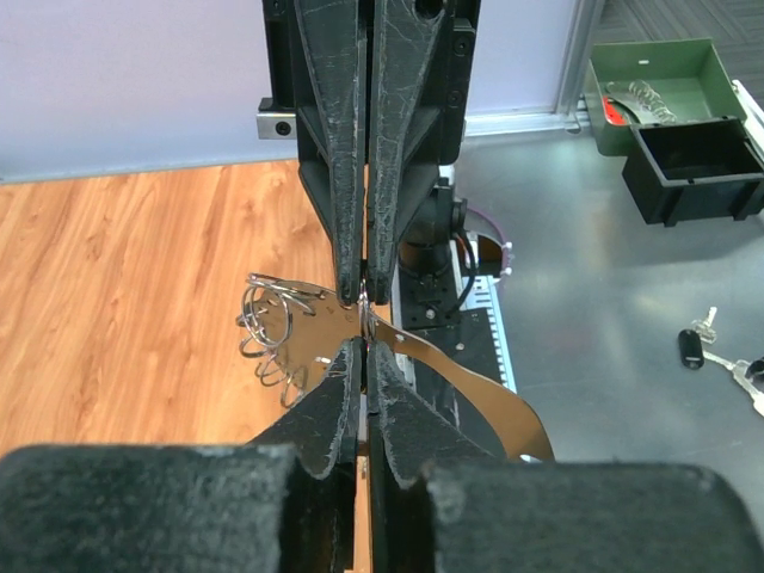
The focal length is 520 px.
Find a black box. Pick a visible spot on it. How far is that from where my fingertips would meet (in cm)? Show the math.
Where the fingertips would meet: at (363, 352), depth ≈ 14.9 cm
Black box: at (712, 160), depth ≈ 71.2 cm
Ahead = object depth - fingertip depth = 71.2 - 14.9 = 56.3 cm
Right of the fingertips ≈ 48.0 cm
Down from the fingertips ≈ -20.0 cm
Straight-line distance = √(ahead² + right² + down²) = √(56.3² + 48.0² + (-20.0)²) = 76.6 cm
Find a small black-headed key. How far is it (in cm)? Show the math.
Position in the image: (691, 346)
Edges: (688, 329), (694, 369)
Size in the image = √((694 - 688)² + (369 - 329)²) = 40 px
Physical size ≈ 4.6 cm
Depth = focal length · physical size / size in the image = 520 · 4.6 / 40 = 59.8 cm
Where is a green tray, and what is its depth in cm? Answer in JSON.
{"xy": [677, 65], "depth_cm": 82.3}
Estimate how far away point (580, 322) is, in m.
0.605
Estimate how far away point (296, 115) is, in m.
0.185
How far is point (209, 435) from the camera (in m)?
0.565
